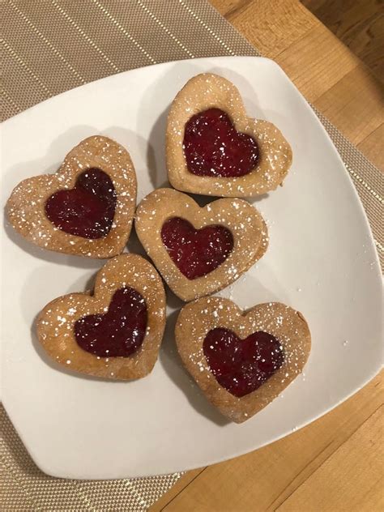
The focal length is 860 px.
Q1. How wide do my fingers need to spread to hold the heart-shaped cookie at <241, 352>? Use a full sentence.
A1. The heart-shaped cookie at <241, 352> measures 6.8 centimetres across.

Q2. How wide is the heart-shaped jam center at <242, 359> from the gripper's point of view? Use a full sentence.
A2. The true width of the heart-shaped jam center at <242, 359> is 4.1 centimetres.

